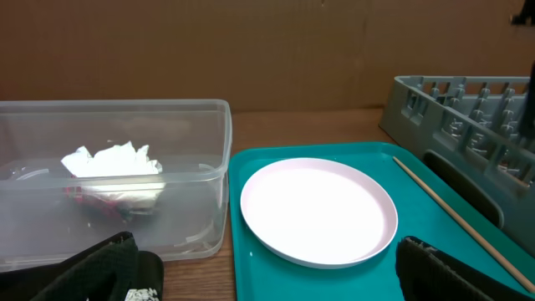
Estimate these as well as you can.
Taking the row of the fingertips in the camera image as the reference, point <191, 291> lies below it.
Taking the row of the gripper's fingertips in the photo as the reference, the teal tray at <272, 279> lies below it.
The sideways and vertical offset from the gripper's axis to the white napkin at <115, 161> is 18.5 cm to the left and 8.3 cm down.
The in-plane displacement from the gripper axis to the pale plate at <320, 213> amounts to 6.4 cm to the right and 14.6 cm down.
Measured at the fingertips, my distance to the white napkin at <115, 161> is 29.6 cm.
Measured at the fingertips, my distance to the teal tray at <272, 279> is 19.1 cm.
